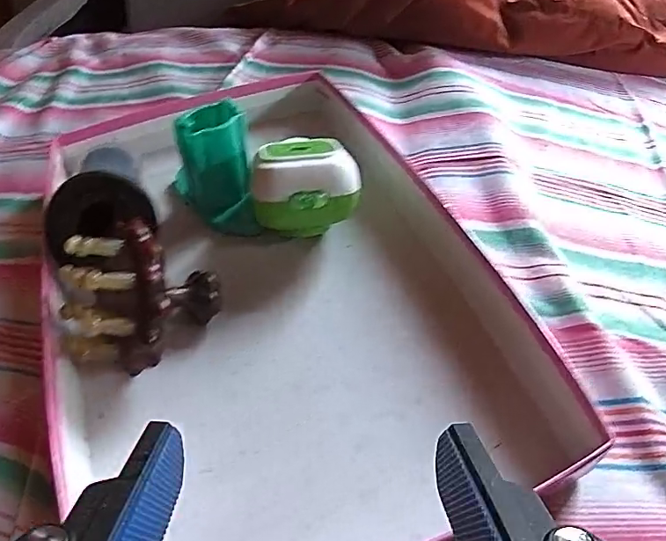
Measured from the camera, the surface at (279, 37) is 47.6 cm away.
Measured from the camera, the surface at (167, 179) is 31.9 cm away.
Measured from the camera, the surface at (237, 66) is 41.7 cm away.
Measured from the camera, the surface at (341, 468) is 19.5 cm away.
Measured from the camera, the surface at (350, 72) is 42.6 cm away.
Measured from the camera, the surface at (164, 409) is 21.1 cm away.
